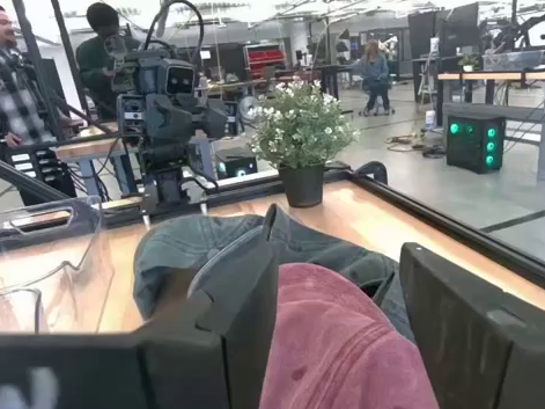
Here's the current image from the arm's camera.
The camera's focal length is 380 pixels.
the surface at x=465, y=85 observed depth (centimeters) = 346.4
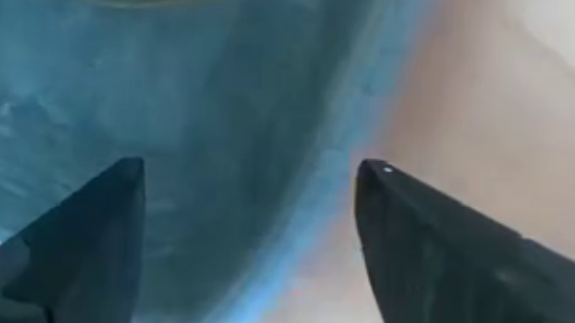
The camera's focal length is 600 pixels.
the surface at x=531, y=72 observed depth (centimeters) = 11.9
